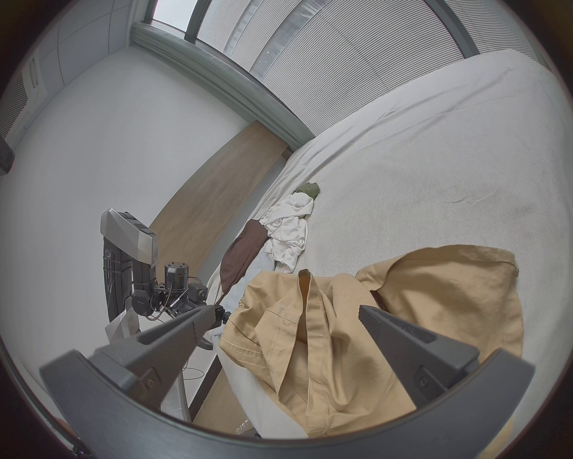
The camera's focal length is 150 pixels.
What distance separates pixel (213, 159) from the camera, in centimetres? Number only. 98.8
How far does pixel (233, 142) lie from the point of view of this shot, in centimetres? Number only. 108.1
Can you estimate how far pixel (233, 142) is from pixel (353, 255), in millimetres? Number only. 1222
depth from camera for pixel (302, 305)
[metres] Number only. 0.169
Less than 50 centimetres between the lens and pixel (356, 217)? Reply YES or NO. YES
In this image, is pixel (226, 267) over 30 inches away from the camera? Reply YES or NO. NO
